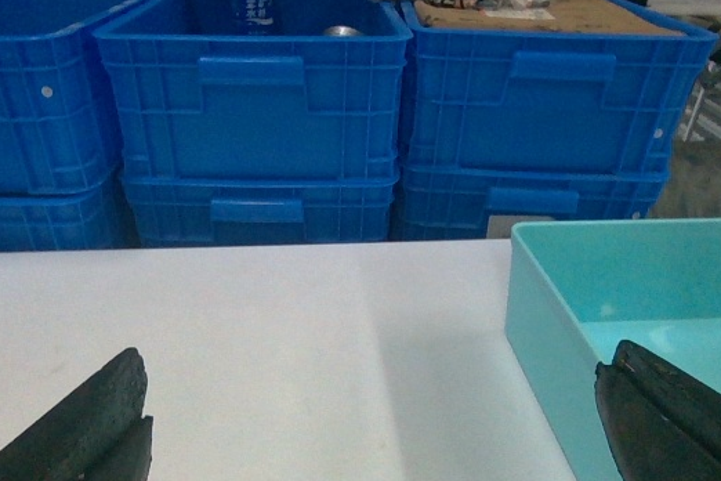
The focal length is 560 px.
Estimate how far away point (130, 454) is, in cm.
9.3
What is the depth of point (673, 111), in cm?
61.9
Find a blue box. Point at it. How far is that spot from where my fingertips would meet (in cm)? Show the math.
Where the fingertips would meet: at (380, 356), depth ≈ 10.0 cm
Blue box: at (297, 104), depth ≈ 57.6 cm
Forward = object depth - fingertip depth = 57.6 - 10.0 = 47.6 cm
Right of the fingertips ≈ -4.4 cm
Down from the fingertips ≈ -15.2 cm
Distance = √(forward² + right² + down²) = √(47.6² + (-4.4)² + (-15.2)²) = 50.2 cm
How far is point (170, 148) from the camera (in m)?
0.60
